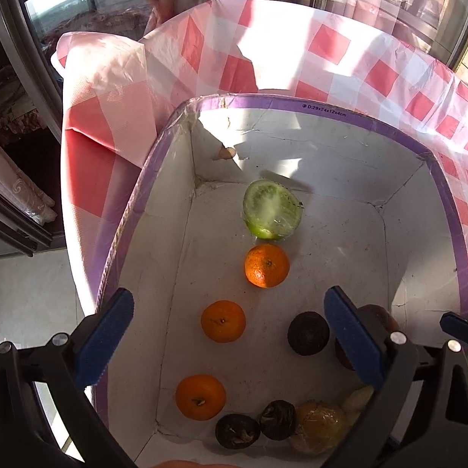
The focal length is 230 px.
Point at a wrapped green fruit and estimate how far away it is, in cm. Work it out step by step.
Position in the image: (272, 211)
Edge pixels: (242, 202), (300, 220)
Span in the image = √((300 - 242)² + (220 - 202)²) = 61 px
Real span ≈ 6.0 cm
Distance = focal length · real span / span in the image = 230 · 6.0 / 61 = 22.6 cm
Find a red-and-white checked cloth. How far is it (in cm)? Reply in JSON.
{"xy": [344, 50], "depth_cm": 25.5}
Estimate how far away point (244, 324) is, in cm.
19.2
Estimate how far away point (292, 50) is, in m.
0.267
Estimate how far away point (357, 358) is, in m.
0.070
